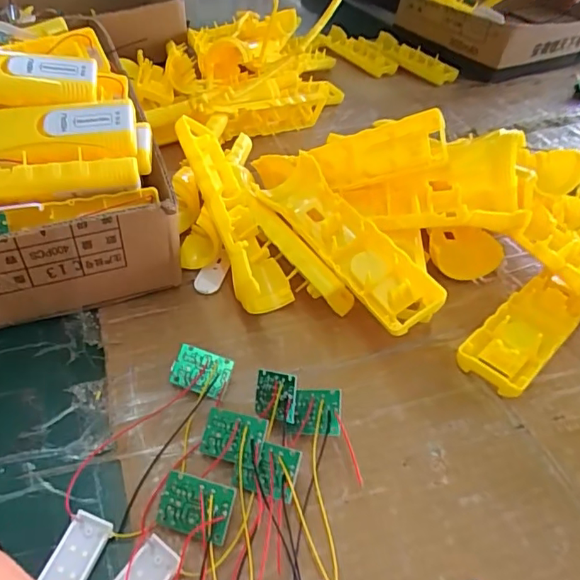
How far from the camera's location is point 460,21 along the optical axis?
0.74m

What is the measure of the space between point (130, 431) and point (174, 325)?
0.284 feet

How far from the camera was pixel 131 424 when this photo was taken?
0.29 m

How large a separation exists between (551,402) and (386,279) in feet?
0.41

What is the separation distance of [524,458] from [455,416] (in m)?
0.04

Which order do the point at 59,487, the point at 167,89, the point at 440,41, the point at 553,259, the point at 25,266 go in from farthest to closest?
the point at 440,41
the point at 167,89
the point at 553,259
the point at 25,266
the point at 59,487

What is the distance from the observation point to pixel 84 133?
1.020 feet

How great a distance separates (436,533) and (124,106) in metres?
0.30

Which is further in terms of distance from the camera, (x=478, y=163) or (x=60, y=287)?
(x=478, y=163)

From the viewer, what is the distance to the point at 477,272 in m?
0.41

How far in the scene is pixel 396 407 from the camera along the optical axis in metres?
0.32

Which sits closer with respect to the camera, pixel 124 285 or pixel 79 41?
pixel 124 285

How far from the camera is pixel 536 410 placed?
0.33 metres

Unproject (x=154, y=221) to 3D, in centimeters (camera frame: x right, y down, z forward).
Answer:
(-8.8, -4.4, 31.5)

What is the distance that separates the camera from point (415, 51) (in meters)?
0.76

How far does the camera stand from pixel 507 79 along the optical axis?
0.75 metres

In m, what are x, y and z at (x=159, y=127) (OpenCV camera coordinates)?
(-0.134, -0.166, 0.495)

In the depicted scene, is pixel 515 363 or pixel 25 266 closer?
pixel 25 266

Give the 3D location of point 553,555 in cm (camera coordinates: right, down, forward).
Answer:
(12.6, 12.9, 26.7)

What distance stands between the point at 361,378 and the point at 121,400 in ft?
0.50

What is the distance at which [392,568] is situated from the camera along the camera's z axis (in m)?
0.25

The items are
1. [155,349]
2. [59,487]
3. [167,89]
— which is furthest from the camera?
[167,89]

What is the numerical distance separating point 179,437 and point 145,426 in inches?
0.82
